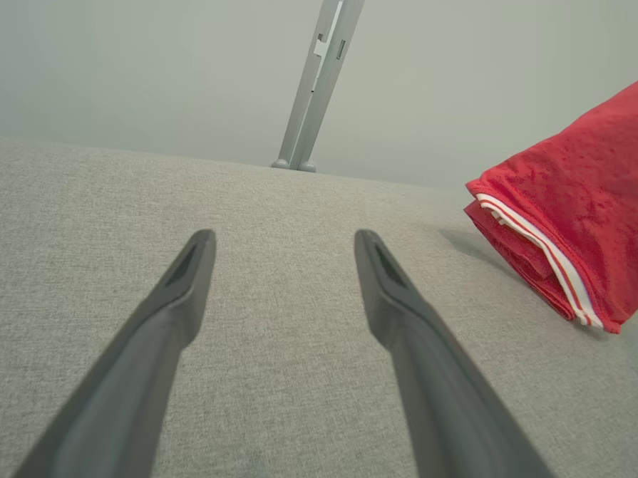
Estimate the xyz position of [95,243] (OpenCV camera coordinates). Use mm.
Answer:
(-151, 3, 217)

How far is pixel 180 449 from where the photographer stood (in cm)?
14.9

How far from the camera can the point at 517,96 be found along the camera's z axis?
865 millimetres

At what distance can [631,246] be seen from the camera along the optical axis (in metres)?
0.328

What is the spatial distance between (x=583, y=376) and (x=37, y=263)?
394 mm

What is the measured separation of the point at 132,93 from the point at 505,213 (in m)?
0.594

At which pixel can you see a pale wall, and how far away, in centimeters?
[31, 47], 46.2 centimeters

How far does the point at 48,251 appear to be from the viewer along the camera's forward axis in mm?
198

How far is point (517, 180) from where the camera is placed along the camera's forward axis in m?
0.359

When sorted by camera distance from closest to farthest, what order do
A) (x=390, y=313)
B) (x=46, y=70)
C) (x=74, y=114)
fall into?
(x=390, y=313), (x=46, y=70), (x=74, y=114)

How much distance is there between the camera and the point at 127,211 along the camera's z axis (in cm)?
25.4

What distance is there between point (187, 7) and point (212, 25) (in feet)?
0.155

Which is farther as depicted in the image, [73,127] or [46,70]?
[73,127]

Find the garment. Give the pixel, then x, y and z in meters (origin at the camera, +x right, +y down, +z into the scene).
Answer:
(602, 191), at (0.251, -0.043, 0.329)

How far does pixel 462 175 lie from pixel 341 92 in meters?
0.436

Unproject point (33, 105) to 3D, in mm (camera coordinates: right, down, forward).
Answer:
(-482, -227, 511)

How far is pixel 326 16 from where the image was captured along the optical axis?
60.9 cm

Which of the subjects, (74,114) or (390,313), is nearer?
(390,313)

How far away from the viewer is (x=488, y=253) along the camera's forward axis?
0.396 meters
